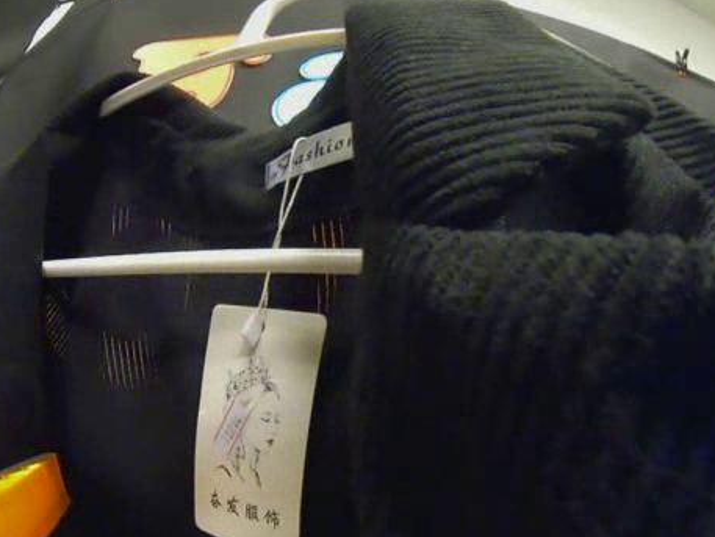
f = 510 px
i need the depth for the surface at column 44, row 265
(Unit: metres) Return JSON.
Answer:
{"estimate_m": 0.189}
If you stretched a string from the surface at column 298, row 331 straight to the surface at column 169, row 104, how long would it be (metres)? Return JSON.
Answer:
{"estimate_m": 0.154}
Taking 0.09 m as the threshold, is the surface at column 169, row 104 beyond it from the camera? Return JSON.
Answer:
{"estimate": true}
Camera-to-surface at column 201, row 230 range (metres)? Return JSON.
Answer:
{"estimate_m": 0.201}
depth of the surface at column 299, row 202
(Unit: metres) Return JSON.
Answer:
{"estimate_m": 0.183}
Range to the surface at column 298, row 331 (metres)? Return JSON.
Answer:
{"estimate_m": 0.162}
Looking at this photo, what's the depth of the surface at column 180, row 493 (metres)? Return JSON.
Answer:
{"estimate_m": 0.178}
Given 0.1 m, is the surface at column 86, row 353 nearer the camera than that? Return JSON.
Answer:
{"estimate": false}
